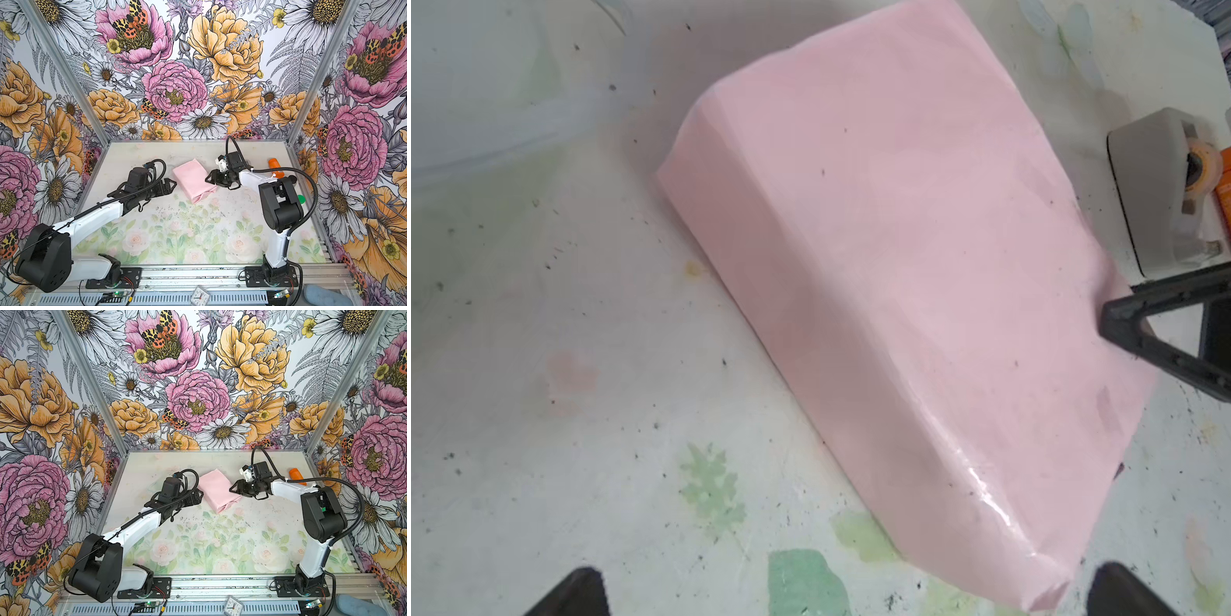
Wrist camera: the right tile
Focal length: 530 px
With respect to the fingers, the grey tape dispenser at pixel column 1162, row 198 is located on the right.
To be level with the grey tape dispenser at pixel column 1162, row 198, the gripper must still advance 0.325m.
